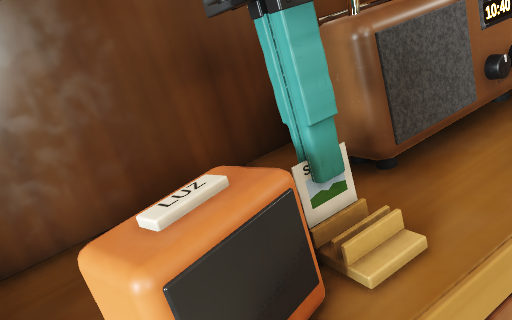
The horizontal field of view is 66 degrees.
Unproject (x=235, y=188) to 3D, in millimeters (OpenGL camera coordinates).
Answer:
(-11, -15, -213)

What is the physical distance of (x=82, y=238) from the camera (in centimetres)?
45.9

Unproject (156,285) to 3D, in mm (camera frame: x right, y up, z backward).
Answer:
(-40, -51, -161)

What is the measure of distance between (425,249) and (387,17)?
0.21m

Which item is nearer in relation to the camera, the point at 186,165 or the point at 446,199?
the point at 446,199

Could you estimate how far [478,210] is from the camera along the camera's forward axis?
29.4cm

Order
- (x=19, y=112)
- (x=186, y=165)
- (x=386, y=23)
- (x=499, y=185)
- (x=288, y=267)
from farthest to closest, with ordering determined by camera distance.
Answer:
(x=186, y=165), (x=19, y=112), (x=386, y=23), (x=499, y=185), (x=288, y=267)

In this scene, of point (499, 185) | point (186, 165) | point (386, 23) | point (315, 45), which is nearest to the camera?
point (315, 45)

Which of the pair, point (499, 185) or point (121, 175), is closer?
point (499, 185)

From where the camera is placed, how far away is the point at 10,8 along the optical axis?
39.6 cm

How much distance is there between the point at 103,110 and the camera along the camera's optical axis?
0.45 metres

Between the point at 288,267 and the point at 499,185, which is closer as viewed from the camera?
the point at 288,267

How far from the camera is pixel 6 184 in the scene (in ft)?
1.36

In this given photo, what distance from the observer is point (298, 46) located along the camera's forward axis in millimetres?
245

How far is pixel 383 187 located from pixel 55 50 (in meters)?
0.37

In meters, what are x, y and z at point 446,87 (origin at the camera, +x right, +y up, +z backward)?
(0.196, 0.074, -0.406)

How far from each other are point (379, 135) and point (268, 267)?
222 millimetres

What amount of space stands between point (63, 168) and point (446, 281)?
391 millimetres

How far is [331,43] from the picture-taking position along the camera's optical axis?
1.232ft

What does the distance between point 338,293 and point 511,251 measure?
112 mm

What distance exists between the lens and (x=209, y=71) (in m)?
0.51

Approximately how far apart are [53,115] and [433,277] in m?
0.40

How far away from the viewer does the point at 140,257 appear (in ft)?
0.56
